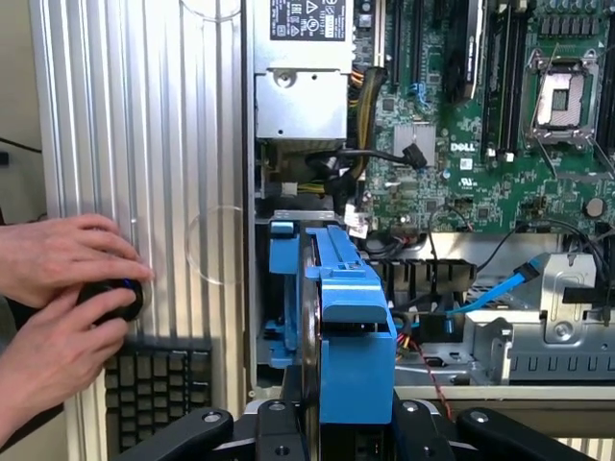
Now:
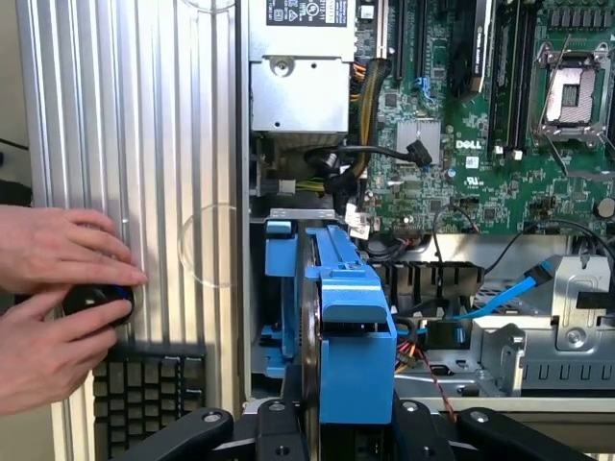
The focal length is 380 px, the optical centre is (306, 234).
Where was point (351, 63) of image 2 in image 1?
[348, 75]
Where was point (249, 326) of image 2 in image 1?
[254, 320]
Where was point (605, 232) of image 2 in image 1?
[594, 231]
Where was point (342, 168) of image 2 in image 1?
[342, 170]
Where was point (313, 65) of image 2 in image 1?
[314, 77]
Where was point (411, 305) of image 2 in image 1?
[407, 301]
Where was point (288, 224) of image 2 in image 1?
[291, 224]
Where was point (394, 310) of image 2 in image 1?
[391, 305]
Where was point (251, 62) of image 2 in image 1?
[256, 74]
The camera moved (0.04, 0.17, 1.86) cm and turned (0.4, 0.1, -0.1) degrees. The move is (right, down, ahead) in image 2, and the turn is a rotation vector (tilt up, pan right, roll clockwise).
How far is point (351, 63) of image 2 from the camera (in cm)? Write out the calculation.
In image 1: (348, 75)
Lens distortion: small
Without the rotation = (348, 75) rotated by (-0.4, -0.1, 0.1) degrees = (347, 78)
Shift in y = 78 − 63 = 15 px
Pixels from centre = 78 − 234 = -156 px
Depth = (focal length × move down − pixels from centre × move ahead) / shift = (380 × 0.17 − (-156) × 1.86) / 15 = (64.6 − (-290.16)) / 15 = 354.76 / 15 = 23.7 cm
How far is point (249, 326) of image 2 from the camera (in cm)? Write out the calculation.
In image 1: (254, 320)
Lens distortion: small
Without the rotation = (254, 320) rotated by (-0.4, -0.1, 0.1) degrees = (253, 323)
Shift in x = 253 − 249 = 4 px, too small to triangulate
Estimated depth ≈ 25.6 cm
